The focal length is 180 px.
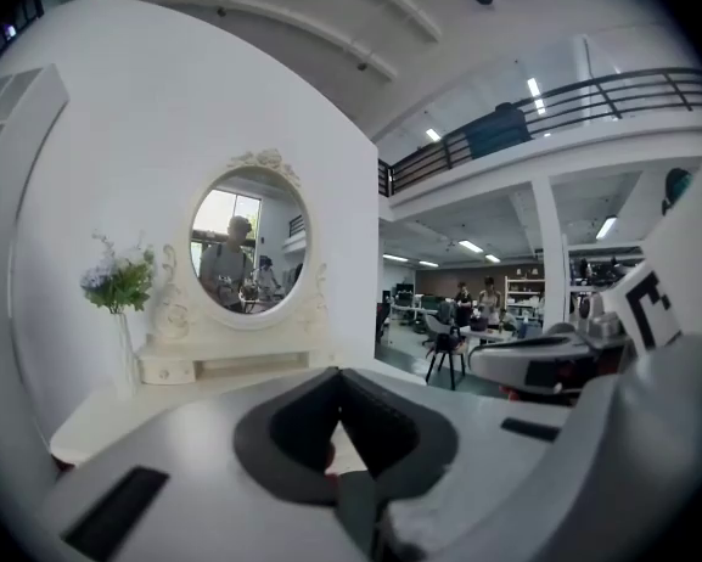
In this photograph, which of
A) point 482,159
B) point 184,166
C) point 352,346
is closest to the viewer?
point 184,166

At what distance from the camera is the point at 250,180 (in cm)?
62.2

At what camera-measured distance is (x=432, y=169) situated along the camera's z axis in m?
2.405

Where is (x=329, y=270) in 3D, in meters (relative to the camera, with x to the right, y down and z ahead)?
(-0.102, -0.048, 0.841)

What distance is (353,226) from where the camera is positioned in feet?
3.098

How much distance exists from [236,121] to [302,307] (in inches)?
33.24

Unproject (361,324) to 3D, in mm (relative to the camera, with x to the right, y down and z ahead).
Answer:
(60, 234, 975)

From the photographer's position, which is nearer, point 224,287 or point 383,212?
point 224,287

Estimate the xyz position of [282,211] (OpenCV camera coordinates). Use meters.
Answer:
(-0.293, -0.304, 0.730)

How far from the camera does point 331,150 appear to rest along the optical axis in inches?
33.11

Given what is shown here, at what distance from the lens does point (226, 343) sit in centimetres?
54.4

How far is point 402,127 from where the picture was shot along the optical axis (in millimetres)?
3547

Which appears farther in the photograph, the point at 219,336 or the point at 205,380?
the point at 219,336

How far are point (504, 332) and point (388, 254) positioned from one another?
331.1 centimetres

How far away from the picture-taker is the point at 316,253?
0.796 metres

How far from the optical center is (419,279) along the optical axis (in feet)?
18.561

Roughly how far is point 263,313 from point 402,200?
279.6cm

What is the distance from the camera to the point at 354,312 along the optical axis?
943 millimetres

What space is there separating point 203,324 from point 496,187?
9.050ft

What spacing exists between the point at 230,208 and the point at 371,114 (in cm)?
413.2

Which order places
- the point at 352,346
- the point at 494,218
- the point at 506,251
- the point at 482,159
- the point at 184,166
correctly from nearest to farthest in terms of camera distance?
the point at 184,166 < the point at 352,346 < the point at 482,159 < the point at 494,218 < the point at 506,251

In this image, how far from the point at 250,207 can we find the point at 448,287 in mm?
5416

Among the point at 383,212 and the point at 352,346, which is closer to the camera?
the point at 352,346
